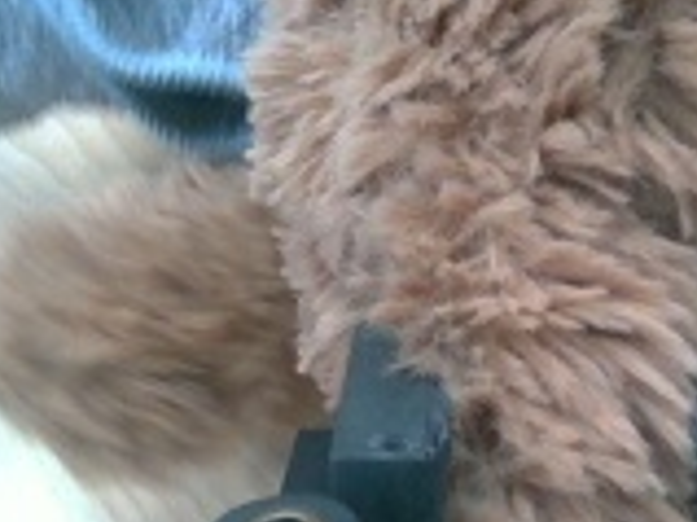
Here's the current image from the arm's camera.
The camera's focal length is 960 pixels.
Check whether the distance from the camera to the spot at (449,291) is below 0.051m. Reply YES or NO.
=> NO
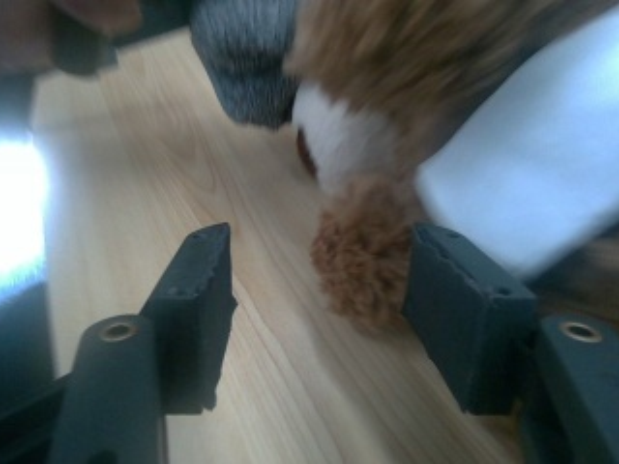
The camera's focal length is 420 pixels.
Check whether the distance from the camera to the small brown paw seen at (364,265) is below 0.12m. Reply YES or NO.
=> NO
